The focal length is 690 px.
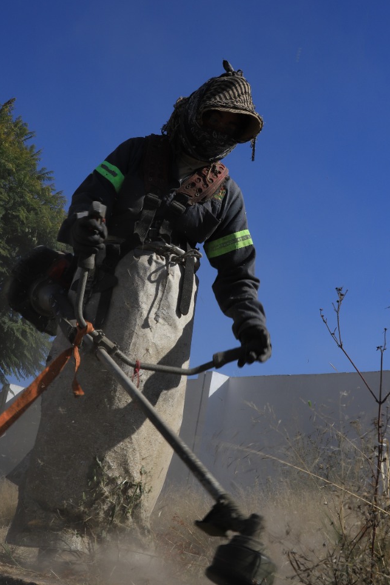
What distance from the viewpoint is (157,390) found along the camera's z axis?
3.36 m

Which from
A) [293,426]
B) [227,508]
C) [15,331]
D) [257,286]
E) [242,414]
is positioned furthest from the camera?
[15,331]

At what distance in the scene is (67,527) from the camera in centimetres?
319

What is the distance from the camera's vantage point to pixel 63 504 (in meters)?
3.20

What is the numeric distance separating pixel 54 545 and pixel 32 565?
5.2 inches

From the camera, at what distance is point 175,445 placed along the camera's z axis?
221 cm

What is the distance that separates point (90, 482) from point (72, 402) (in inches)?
15.0

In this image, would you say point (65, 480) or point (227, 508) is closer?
point (227, 508)

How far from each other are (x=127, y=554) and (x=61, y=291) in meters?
1.29

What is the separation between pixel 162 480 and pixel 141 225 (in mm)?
1290

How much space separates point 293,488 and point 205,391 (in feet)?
14.2

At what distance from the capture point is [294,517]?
3.39 metres

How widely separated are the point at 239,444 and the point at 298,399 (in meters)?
0.84

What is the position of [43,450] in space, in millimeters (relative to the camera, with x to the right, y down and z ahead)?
(-727, 761, 3321)

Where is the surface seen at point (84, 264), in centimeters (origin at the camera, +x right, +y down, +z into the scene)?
(-48, -12, 298)

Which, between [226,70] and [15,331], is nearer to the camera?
[226,70]

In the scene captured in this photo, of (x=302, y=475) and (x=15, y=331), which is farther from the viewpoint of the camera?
(x=15, y=331)

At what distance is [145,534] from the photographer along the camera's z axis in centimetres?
333

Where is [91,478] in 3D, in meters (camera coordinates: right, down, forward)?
(-0.48, 0.86, 3.21)

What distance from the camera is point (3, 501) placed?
6120mm

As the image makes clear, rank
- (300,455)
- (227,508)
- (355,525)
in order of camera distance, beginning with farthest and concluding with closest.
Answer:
(300,455), (355,525), (227,508)

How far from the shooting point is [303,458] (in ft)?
10.0

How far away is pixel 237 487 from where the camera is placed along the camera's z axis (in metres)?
5.78
